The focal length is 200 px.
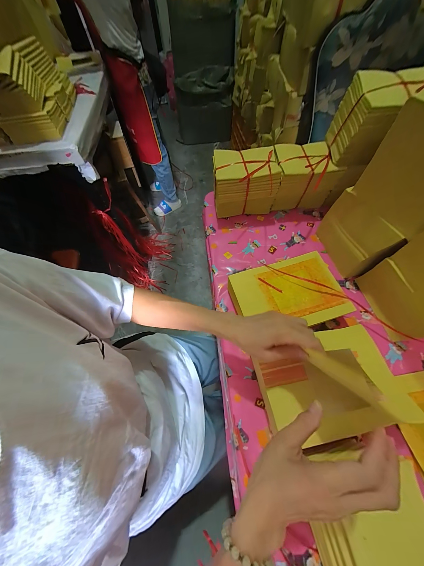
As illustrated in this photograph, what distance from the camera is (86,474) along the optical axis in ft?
0.609

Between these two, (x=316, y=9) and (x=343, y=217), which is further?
(x=316, y=9)

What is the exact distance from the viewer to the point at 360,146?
0.443 metres

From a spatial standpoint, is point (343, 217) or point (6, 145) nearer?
point (343, 217)

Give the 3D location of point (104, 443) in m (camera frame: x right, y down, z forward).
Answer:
(-0.120, 0.179, 0.221)

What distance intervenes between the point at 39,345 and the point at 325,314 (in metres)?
0.468

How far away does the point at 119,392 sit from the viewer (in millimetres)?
277

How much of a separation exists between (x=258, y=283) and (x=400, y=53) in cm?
112.2

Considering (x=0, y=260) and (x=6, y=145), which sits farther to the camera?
(x=6, y=145)

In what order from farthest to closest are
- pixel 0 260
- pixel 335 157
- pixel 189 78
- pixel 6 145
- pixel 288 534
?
pixel 189 78, pixel 6 145, pixel 335 157, pixel 288 534, pixel 0 260

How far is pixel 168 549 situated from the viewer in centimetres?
61.4

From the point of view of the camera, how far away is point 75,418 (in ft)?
0.644

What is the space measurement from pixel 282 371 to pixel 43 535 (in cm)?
32.8

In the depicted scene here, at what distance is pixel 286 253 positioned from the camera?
545 mm

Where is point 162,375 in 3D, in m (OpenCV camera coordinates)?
(-0.128, 0.241, 0.515)

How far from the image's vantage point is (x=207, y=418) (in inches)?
20.03

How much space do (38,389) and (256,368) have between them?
0.997 feet

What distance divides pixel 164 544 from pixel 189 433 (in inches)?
19.20

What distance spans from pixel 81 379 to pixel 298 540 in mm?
402

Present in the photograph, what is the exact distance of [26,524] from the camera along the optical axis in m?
0.143

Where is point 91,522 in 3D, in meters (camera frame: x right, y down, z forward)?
(-0.110, 0.218, 0.180)

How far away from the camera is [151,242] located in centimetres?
145.9

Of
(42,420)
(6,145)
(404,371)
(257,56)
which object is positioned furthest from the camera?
(257,56)
